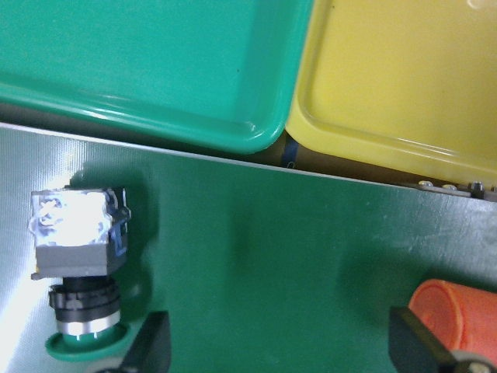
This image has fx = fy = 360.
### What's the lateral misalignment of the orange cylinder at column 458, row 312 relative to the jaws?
About 8.5 cm to the right.

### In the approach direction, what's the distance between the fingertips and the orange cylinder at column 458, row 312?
0.6 cm from the fingertips.

